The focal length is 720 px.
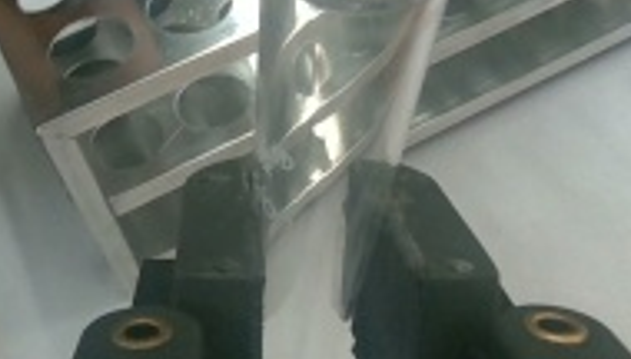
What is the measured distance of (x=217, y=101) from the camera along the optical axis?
0.600 feet

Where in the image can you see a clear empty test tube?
[350, 31]

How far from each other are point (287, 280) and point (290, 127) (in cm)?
2.4

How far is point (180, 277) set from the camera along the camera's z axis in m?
0.078

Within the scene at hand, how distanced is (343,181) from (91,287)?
139 mm

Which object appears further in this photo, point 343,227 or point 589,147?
point 589,147

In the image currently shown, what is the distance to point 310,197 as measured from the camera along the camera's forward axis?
0.270 feet

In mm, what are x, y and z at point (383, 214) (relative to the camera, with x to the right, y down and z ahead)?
(8, 4, 89)

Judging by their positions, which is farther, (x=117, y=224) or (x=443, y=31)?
(x=443, y=31)

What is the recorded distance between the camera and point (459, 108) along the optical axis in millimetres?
218

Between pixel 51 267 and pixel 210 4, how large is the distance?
94 mm

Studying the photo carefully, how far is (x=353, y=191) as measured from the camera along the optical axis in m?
0.082

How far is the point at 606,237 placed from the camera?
203 mm

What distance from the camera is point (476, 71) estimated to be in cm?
21.8

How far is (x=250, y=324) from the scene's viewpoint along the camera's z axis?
77 millimetres

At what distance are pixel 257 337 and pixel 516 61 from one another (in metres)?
0.166

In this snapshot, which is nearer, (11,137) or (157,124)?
(157,124)

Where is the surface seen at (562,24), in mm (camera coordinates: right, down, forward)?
(73, -46, 226)
